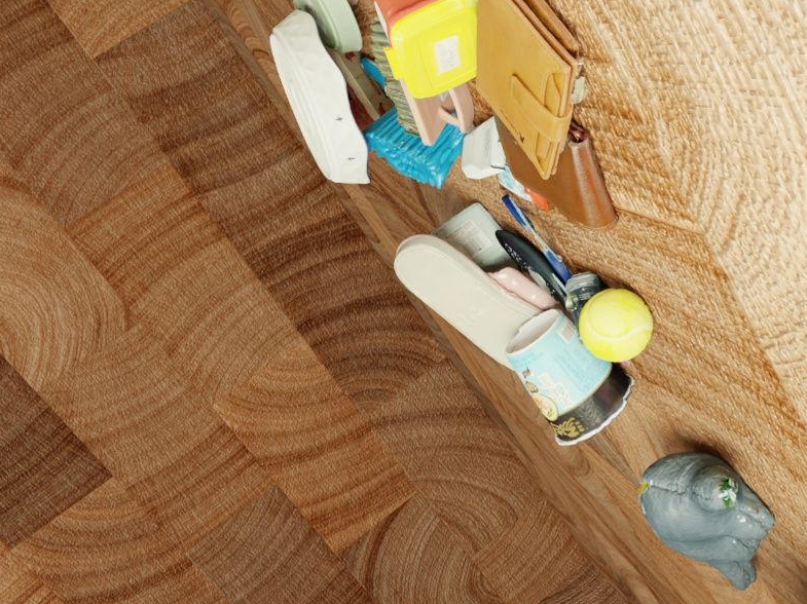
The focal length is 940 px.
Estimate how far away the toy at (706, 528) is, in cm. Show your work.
Edges: (644, 471), (761, 542)
True span ~ 14.1 cm
Span in the image = sqrt((761 - 644)**2 + (542 - 471)**2) = 137 px
Distance from the camera = focal length * true span / span in the image = 940 * 14.1 / 137 = 96.7 cm
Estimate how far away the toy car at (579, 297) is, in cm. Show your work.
Edges: (597, 274), (567, 311)
True span ~ 4.7 cm
Span in the image = sqrt((597 - 567)**2 + (311 - 274)**2) = 48 px
Distance from the camera = focal length * true span / span in the image = 940 * 4.7 / 48 = 92.0 cm
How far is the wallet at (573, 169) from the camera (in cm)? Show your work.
Edges: (495, 120), (615, 223)
True span ~ 12.6 cm
Span in the image = sqrt((615 - 495)**2 + (223 - 120)**2) = 158 px
Distance from the camera = focal length * true span / span in the image = 940 * 12.6 / 158 = 75.0 cm
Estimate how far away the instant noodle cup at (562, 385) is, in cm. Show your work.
Edges: (532, 317), (602, 429)
True span ~ 14.6 cm
Span in the image = sqrt((602 - 532)**2 + (429 - 317)**2) = 132 px
Distance from the camera = focal length * true span / span in the image = 940 * 14.6 / 132 = 104.0 cm
